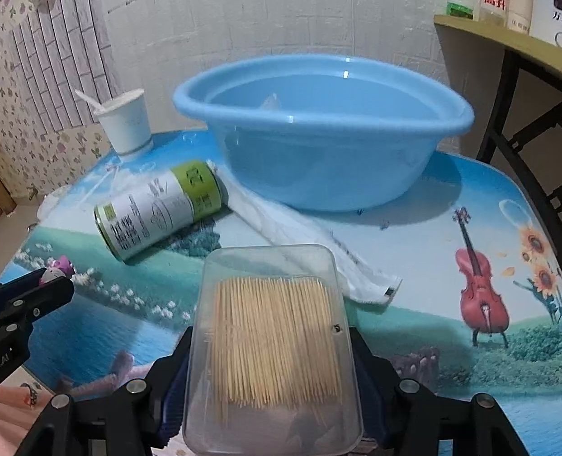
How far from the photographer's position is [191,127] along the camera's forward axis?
80.2cm

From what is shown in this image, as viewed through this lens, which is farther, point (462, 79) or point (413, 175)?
point (462, 79)

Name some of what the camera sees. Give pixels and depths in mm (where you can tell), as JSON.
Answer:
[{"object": "white folded packet", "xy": [307, 238]}, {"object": "blue plastic basin", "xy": [323, 129], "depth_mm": 126}]

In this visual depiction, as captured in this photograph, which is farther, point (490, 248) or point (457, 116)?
point (490, 248)

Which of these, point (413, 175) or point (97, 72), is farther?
point (97, 72)

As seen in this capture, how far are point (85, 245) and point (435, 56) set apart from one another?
76.0 centimetres

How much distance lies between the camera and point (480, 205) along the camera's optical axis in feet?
0.75

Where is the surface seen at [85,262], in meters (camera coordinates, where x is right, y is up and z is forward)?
(-0.170, -0.026, 0.196)

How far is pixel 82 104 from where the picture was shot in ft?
2.54

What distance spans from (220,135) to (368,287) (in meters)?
0.14

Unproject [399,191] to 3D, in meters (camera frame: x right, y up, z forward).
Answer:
(0.094, 0.031, 0.206)

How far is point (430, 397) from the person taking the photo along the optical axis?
62 millimetres

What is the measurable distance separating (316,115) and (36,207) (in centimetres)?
191.6

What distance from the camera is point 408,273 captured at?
17.5 centimetres

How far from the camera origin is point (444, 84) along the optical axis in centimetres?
53.9

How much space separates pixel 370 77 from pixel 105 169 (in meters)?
0.36

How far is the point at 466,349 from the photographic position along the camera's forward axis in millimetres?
131

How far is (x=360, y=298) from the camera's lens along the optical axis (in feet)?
0.48
